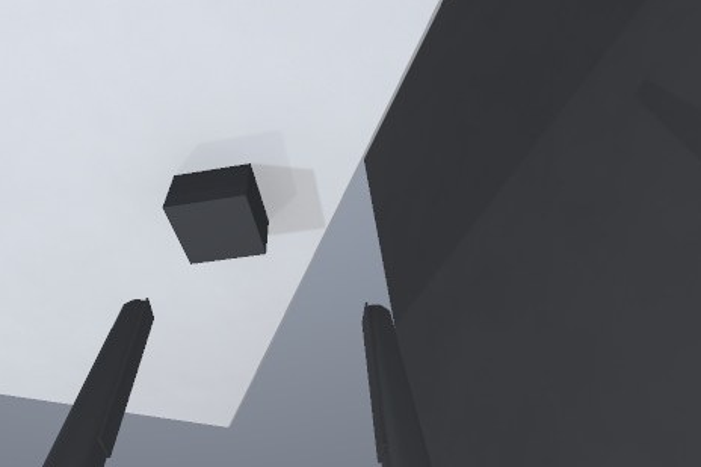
Query: Quick one: lateral offset from the jaws to the block, in cm? Leave out the unit. Count right as positive.
Result: -2.3
Query: If the gripper were to line up with the point at 417,262, would it shift left or right?
Result: right
Query: In which direction and by how much should the end effector translate sideways to align with the point at 225,340, in cm? Leave out the unit. Count right as positive.
Result: -3.5
Query: Tell me whether the jaws would still fall short of the block once pushed 10cm along their axis. (yes/no)
Result: no
Query: How far ahead of the fingertips, in the direction they point, is the point at 225,340, in cm? Leave out the unit.
Result: 9.0
